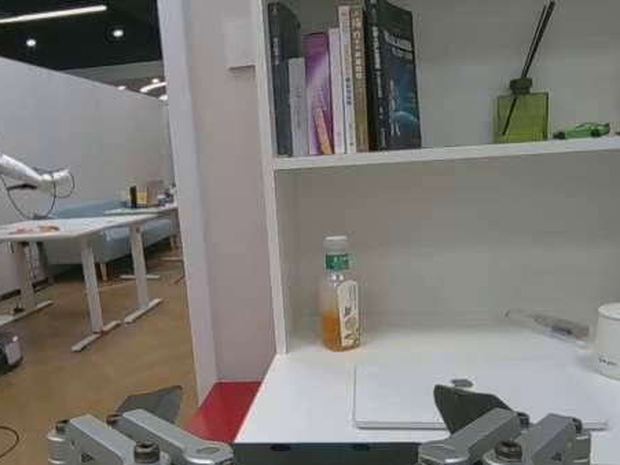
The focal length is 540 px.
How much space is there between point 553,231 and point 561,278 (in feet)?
0.047

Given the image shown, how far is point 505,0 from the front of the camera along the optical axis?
0.161 meters

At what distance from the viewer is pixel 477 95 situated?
0.551 feet

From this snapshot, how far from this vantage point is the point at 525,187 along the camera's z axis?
0.167 meters

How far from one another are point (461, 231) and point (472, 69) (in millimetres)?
47

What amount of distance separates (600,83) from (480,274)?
62 mm

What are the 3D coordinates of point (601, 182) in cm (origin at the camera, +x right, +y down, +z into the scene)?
(8.3, -1.4, 16.5)

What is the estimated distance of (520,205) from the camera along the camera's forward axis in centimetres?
16.8

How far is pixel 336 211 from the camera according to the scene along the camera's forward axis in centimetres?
17.1

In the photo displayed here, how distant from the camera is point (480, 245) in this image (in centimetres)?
16.9

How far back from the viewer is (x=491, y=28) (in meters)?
0.163

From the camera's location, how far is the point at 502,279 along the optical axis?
0.169 metres

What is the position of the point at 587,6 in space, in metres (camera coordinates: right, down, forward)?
(0.076, -0.061, 0.161)

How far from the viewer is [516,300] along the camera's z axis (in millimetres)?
169

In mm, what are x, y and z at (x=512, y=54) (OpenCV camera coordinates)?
(57, -50, 165)
